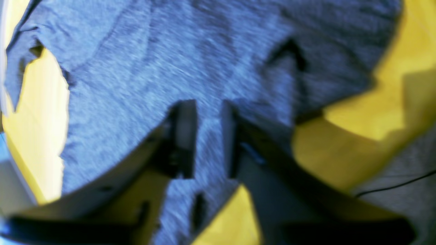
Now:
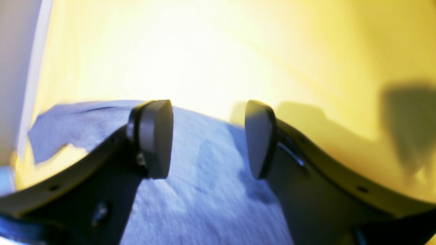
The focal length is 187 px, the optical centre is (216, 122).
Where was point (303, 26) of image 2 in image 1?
out of view
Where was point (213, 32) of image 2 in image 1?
out of view
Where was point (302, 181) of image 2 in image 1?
on the gripper
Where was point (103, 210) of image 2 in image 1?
on the gripper
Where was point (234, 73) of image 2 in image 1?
out of view
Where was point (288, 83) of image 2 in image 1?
out of view
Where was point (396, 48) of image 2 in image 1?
out of view
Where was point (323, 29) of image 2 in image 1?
out of view
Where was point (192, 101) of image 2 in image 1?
out of view
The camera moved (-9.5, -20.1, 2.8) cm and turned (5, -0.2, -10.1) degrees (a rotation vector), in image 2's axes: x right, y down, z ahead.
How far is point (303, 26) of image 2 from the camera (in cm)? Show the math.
In image 1: out of view, so can't triangulate
Estimated depth: about 14.3 cm
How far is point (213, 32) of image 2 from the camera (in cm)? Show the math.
In image 1: out of view, so can't triangulate
Estimated depth: about 18.5 cm
